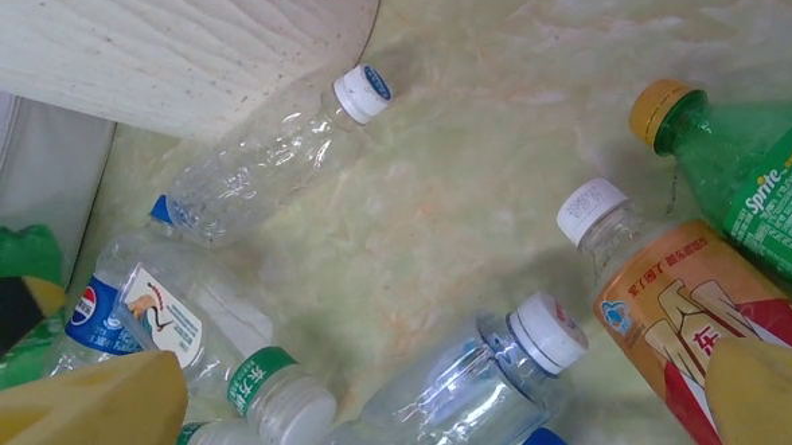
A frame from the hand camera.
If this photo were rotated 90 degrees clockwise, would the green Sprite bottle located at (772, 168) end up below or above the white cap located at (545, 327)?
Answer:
Below
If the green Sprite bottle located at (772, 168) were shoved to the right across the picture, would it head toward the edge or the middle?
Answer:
The edge
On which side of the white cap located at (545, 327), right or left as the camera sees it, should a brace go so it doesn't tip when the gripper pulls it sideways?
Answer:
Left
